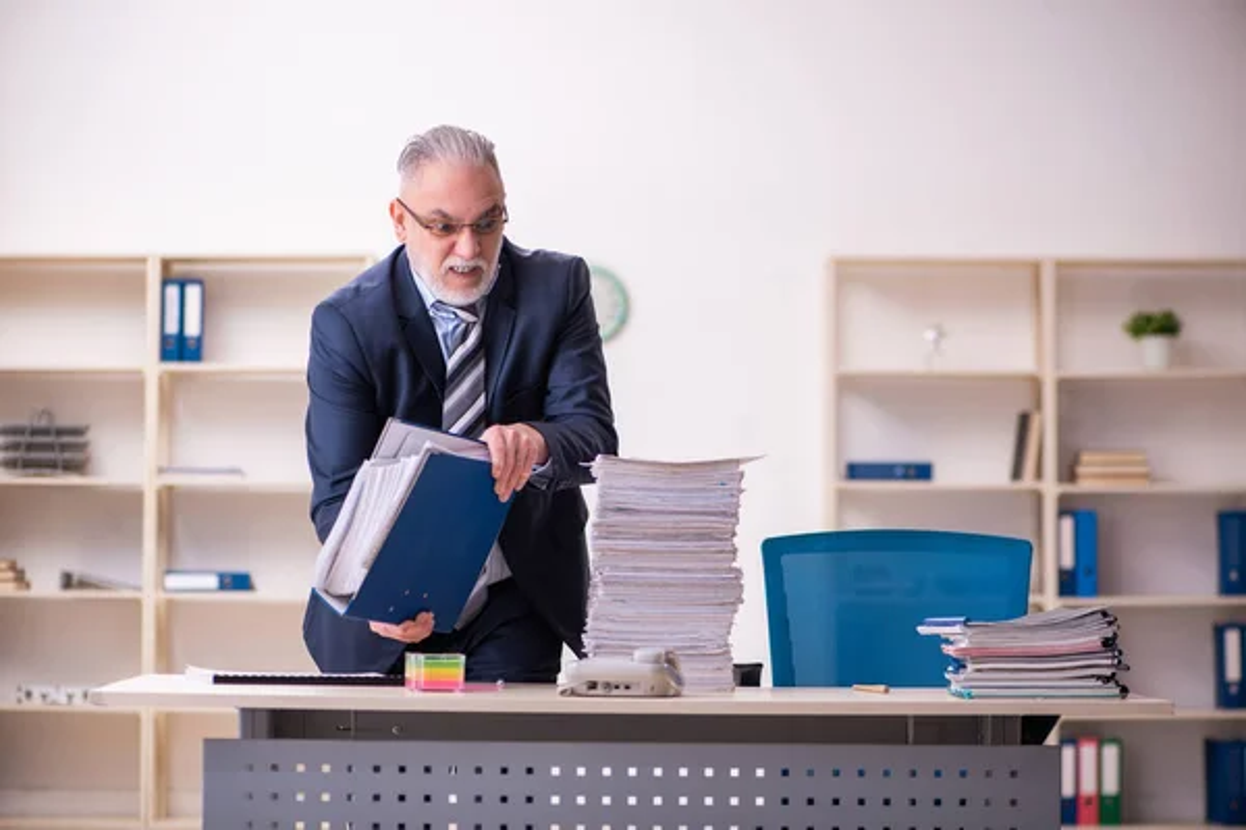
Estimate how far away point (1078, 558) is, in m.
5.770
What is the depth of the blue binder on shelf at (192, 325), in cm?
583.6
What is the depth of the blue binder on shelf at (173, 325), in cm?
583.6
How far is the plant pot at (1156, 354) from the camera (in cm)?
587.7
